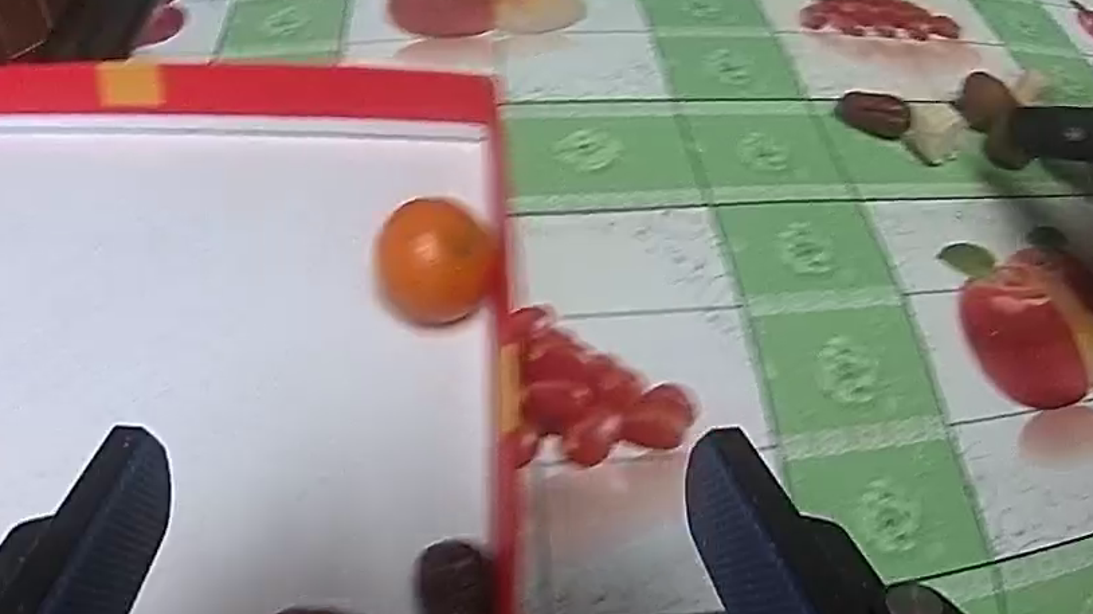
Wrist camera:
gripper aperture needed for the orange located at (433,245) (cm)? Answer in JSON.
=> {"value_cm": 3.2}
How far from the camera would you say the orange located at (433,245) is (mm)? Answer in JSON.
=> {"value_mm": 224}
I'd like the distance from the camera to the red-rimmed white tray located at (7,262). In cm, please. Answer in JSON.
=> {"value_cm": 25.5}
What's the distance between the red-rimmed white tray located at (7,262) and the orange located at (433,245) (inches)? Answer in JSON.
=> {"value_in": 5.8}
